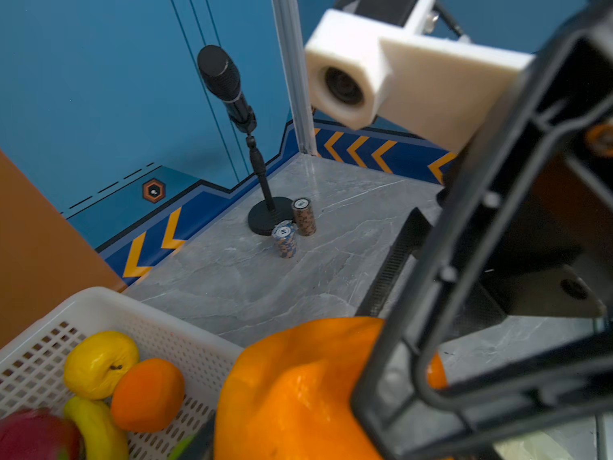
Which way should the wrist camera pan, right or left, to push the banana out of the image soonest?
right

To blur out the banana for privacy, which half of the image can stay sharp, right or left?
right

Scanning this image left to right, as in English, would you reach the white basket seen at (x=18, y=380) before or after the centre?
before

